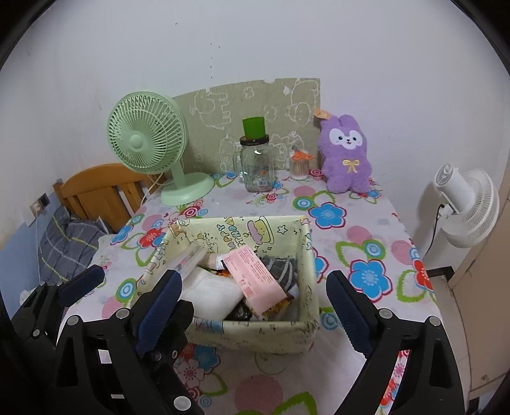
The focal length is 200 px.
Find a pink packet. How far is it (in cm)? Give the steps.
Pixel: (255, 281)
Edges: (239, 287), (266, 267)
Apparent span = sqrt((266 - 239)**2 + (287 - 267)**2) = 34 px
True span ~ 3.8 cm
Distance from the camera = focal length * true span / apparent span = 200 * 3.8 / 34 = 22.4 cm
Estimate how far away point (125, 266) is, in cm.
34.8
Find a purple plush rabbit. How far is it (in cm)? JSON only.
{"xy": [346, 157], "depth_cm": 42.2}
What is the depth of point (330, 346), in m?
0.20
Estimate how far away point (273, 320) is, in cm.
20.4
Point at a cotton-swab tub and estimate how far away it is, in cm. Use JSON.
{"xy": [299, 168], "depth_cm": 51.0}
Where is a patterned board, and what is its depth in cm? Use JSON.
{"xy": [249, 105], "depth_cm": 49.5}
